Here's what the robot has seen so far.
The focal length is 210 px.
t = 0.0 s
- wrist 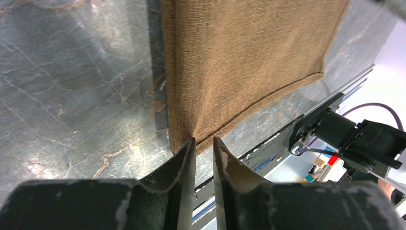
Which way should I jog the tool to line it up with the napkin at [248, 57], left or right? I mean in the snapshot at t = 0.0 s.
right
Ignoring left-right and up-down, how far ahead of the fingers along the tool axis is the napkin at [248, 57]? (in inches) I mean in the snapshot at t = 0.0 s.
2.5 inches
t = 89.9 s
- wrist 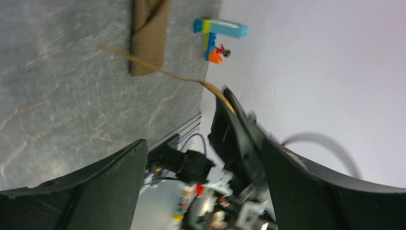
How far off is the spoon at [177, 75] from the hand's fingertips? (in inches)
16.6 inches
